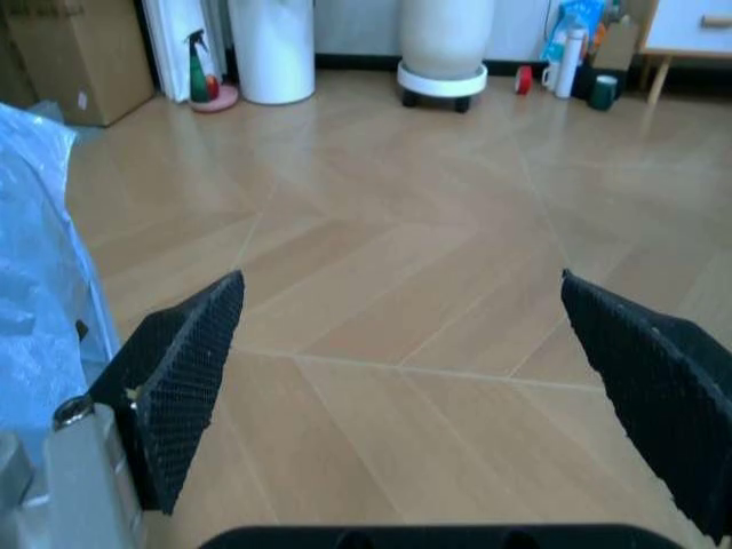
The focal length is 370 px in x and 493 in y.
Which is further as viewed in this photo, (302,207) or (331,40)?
(331,40)

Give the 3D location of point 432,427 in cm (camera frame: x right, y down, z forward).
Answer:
(11.6, 18.7, 61.1)

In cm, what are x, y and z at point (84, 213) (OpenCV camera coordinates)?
(-78.9, -13.4, 103.9)

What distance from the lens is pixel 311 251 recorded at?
0.929 m

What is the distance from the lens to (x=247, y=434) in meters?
0.601

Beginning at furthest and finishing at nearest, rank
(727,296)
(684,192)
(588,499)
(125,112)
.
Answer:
(125,112), (684,192), (727,296), (588,499)

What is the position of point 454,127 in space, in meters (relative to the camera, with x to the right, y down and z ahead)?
(0.368, -0.446, 1.480)

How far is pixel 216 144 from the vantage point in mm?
1354

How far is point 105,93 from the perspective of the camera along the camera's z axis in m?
1.443

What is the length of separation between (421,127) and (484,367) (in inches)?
37.84

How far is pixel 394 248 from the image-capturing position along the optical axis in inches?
36.83

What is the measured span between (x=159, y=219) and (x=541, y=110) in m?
1.534

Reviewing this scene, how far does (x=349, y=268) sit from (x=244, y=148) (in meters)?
0.687

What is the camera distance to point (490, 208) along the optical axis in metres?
1.069

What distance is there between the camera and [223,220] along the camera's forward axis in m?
1.018

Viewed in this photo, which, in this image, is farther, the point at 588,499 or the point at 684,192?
the point at 684,192

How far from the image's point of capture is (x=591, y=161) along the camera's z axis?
128.1cm

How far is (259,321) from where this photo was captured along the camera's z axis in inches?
30.17

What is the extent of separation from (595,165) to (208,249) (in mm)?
1254

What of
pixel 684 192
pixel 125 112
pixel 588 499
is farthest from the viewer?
pixel 125 112

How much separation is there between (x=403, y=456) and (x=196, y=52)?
151.9 cm

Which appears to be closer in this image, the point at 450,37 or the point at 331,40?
the point at 450,37

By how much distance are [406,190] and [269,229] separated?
423mm
